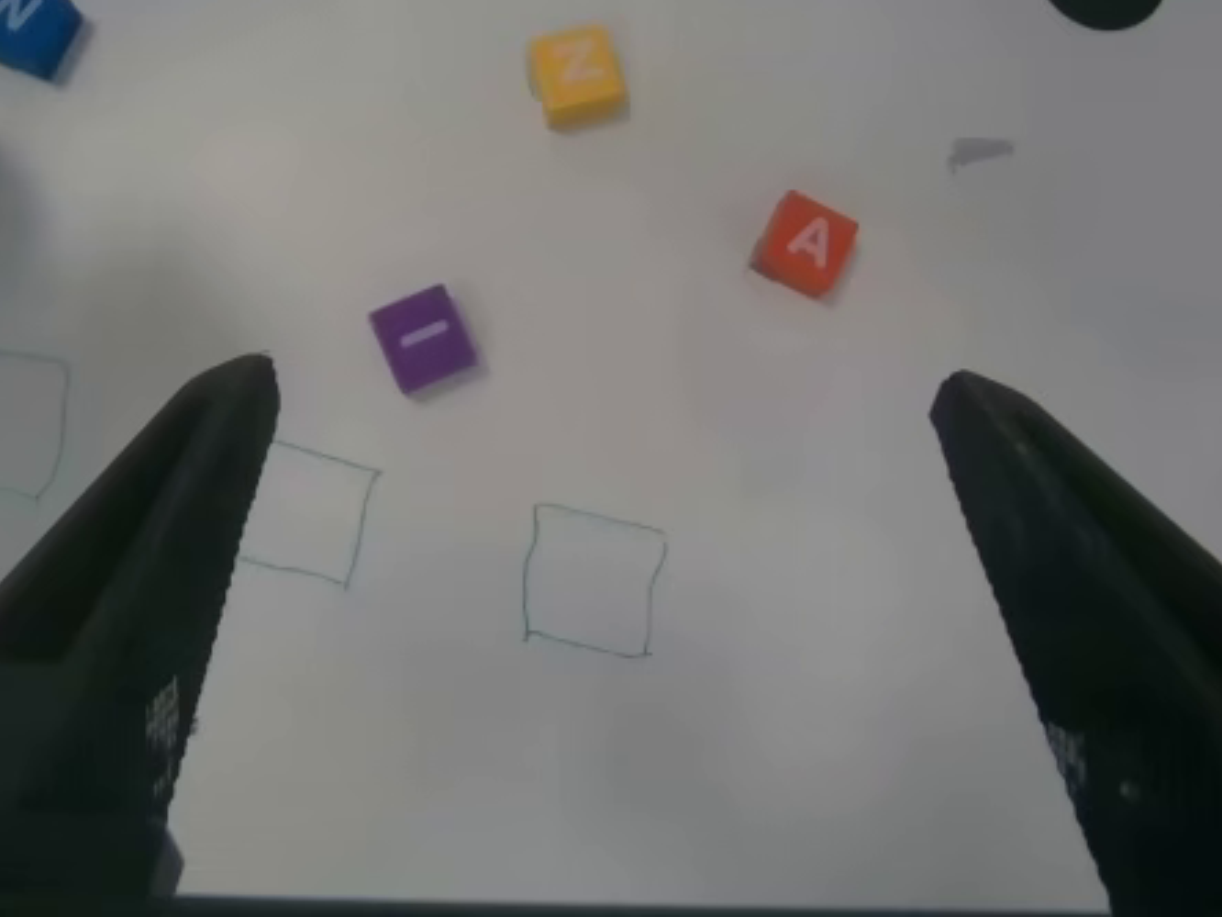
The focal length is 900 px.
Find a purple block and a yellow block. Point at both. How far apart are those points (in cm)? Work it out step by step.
Purple block: pixel (419, 340), depth ≈ 32.0 cm
Yellow block: pixel (576, 72), depth ≈ 33.7 cm
Gap across the image ≈ 11.7 cm
Depth gap = 33.7 − 32.0 = 1.7 cm
Total distance = √(gap across the image² + depth gap²) = √(11.7² + 1.7²) = 11.8 cm
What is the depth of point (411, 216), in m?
0.34
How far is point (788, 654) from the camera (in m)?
0.33
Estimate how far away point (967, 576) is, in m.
0.34
